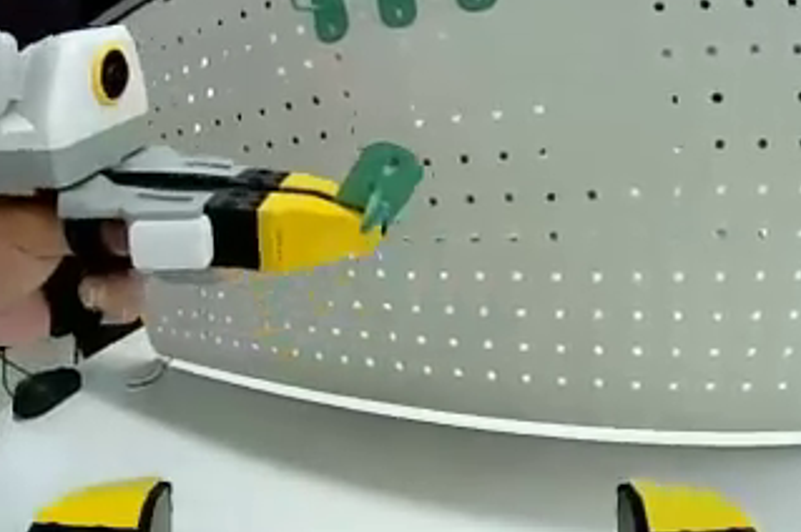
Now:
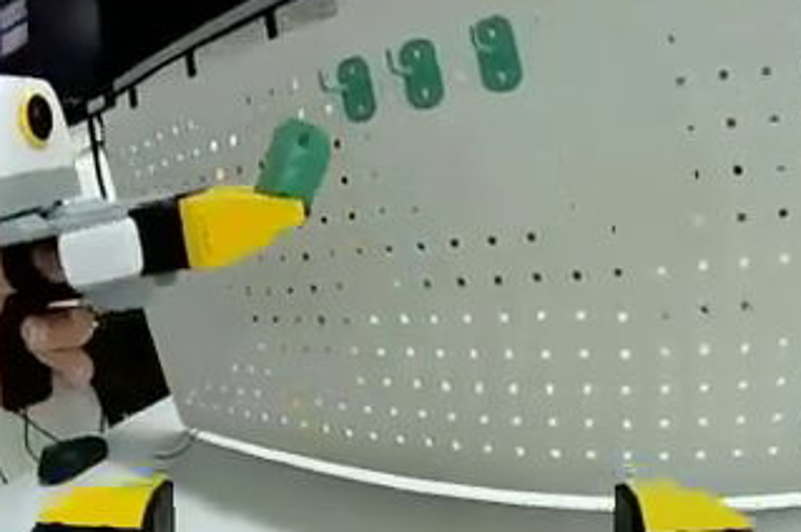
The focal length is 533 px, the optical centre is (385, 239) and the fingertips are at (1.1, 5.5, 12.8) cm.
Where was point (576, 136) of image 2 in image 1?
[551, 57]
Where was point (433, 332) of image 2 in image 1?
[403, 253]
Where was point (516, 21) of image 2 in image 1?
out of view
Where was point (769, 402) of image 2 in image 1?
[744, 336]
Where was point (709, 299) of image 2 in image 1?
[684, 226]
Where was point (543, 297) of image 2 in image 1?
[515, 218]
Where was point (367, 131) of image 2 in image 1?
[339, 51]
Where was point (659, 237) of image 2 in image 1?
[634, 161]
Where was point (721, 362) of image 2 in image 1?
[696, 291]
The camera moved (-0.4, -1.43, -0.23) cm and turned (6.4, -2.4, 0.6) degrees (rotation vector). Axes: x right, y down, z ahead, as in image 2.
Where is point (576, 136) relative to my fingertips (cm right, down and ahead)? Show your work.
In image 1: (551, 57)
Lens distortion: too large to triangulate
Estimated depth ≈ 28.9 cm
Right of the camera ≈ 11.0 cm
Down from the camera ≈ -5.9 cm
From the fingertips = (right, down, depth) - fingertips = (11.0, -5.9, 28.9) - (1.1, 5.5, 12.8) = (9.9, -11.4, 16.1) cm
Between the fingers? no
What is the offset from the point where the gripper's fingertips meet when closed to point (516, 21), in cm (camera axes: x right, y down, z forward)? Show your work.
In image 1: out of view, so can't triangulate
Estimated depth ≈ 28.9 cm
Right of the camera ≈ 7.7 cm
Down from the camera ≈ -12.9 cm
From the fingertips = (right, down, depth) - fingertips = (7.7, -12.9, 28.9) - (1.1, 5.5, 12.8) = (6.6, -18.4, 16.1) cm
Between the fingers? no
